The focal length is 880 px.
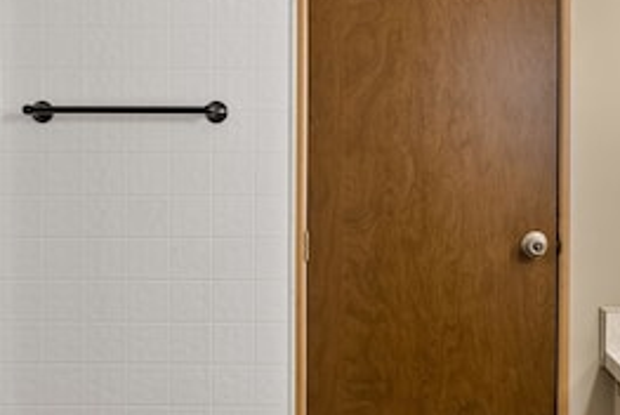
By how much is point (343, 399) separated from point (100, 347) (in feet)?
2.11

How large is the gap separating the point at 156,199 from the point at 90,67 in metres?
0.38

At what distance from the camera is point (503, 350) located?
2.23 m

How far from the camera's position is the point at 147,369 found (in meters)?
2.36

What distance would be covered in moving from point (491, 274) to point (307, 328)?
50 centimetres

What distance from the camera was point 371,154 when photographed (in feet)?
7.42

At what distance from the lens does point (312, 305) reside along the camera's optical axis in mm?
2304

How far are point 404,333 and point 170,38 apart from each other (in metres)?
0.97

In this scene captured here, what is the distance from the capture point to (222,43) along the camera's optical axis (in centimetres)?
231

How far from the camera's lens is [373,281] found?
227 centimetres

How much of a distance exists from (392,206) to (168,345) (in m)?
0.68

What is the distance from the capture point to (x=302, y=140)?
7.51ft

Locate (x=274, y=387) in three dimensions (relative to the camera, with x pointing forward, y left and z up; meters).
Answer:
(2.31, 0.08, -0.47)

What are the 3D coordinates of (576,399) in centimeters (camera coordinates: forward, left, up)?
(220, -69, -50)

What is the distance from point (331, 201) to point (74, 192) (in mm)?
667

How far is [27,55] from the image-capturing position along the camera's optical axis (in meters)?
2.38

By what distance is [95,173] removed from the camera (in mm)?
2367

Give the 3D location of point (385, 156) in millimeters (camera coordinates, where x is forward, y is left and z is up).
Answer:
(2254, -198, 131)
